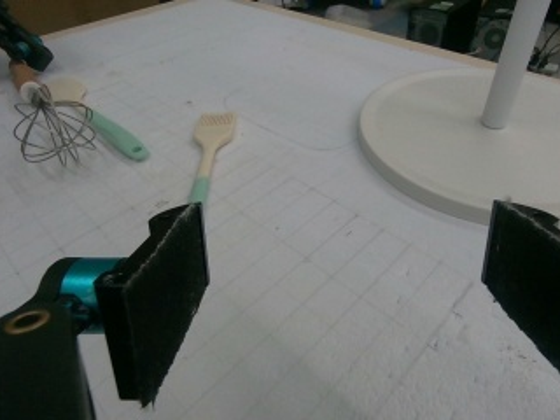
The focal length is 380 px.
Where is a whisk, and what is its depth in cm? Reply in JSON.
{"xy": [51, 133], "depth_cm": 32.9}
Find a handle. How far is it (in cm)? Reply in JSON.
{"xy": [114, 133], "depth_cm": 32.3}
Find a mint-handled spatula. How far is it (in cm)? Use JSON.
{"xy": [67, 90], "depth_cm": 38.7}
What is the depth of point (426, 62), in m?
0.415
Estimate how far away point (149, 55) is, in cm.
46.0
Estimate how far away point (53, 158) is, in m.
0.303
